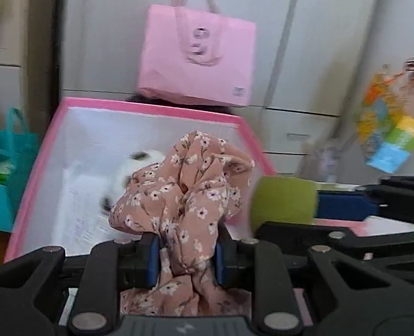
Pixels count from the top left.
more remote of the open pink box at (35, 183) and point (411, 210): the open pink box at (35, 183)
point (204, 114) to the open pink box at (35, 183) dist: 0.213 meters
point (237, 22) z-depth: 0.880 meters
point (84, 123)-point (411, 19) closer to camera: point (84, 123)
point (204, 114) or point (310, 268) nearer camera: point (310, 268)
